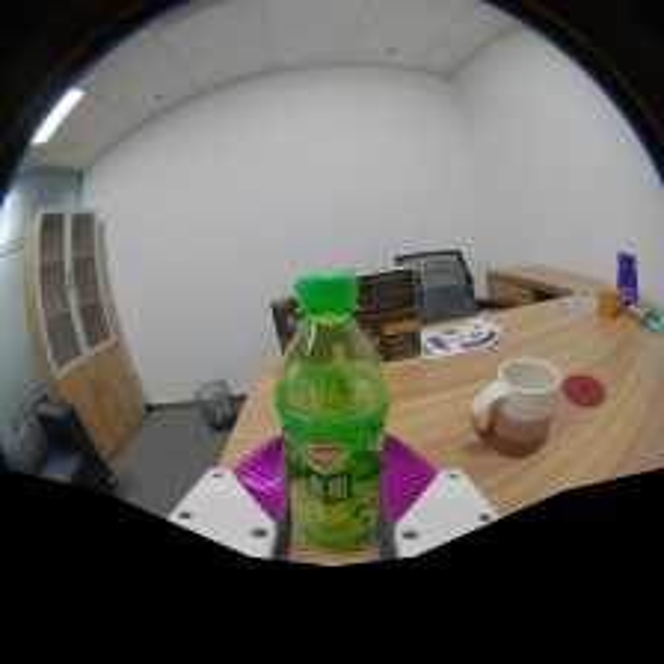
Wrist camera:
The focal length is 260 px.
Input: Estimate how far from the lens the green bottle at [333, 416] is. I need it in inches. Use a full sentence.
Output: The camera sees the green bottle at [333, 416] at a depth of 3.5 in.
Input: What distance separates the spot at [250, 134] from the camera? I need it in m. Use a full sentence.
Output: The range from the camera to the spot at [250, 134] is 1.313 m.
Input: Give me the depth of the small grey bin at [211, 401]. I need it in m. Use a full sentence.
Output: The range from the camera to the small grey bin at [211, 401] is 1.527 m.
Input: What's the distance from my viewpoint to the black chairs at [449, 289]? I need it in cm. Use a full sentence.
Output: The estimated depth of the black chairs at [449, 289] from the camera is 118.1 cm.
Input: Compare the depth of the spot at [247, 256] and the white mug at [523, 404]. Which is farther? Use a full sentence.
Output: Comparing how far the spot at [247, 256] and the white mug at [523, 404] are from the camera, the farther is the spot at [247, 256].
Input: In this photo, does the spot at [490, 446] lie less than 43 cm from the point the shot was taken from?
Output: Yes.
